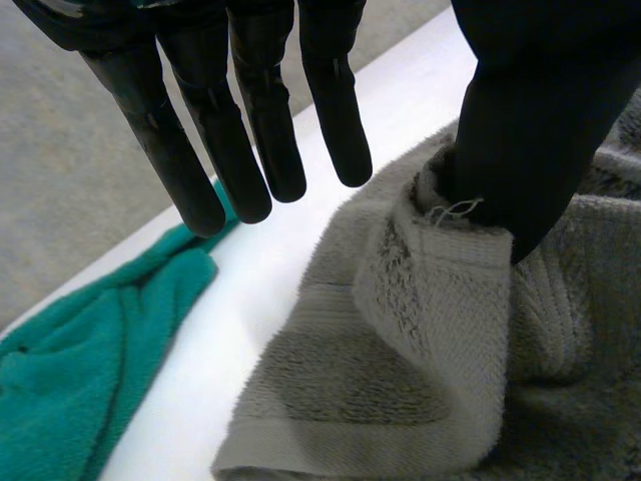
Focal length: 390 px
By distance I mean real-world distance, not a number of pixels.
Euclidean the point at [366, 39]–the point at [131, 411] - 67.6 centimeters
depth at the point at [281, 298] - 26.5 centimeters
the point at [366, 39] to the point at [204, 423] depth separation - 48.1 centimeters
